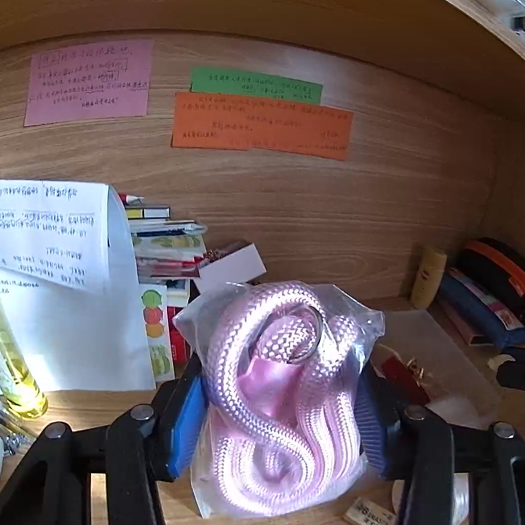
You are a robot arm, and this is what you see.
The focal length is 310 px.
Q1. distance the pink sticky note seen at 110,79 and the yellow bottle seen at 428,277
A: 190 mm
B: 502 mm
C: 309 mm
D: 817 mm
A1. B

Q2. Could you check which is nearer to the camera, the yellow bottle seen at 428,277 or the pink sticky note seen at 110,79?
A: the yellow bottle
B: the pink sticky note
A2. B

